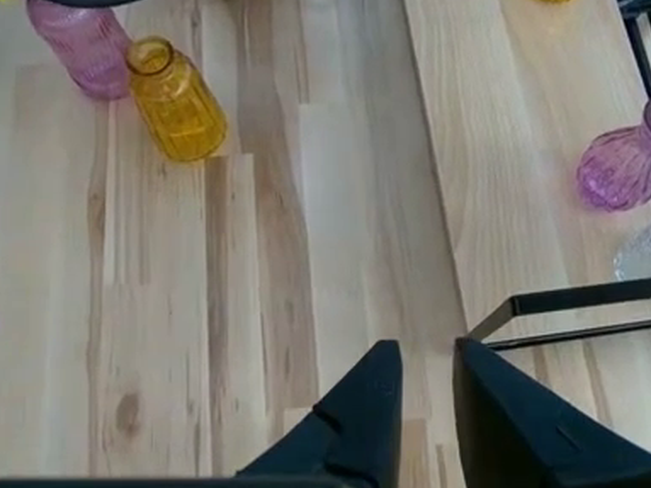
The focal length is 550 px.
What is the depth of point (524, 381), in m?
0.083
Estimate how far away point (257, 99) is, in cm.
52.2
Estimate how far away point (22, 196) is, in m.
0.486
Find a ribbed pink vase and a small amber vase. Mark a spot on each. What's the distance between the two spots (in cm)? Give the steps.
Ribbed pink vase: pixel (624, 162), depth: about 39.1 cm
Small amber vase: pixel (174, 99), depth: about 42.9 cm
Gap across the image: about 34.0 cm
Depth gap = 42.9 - 39.1 = 3.8 cm
Distance = sqrt(gap across the image^2 + depth gap^2) = sqrt(34.0^2 + 3.8^2) = 34.2 cm
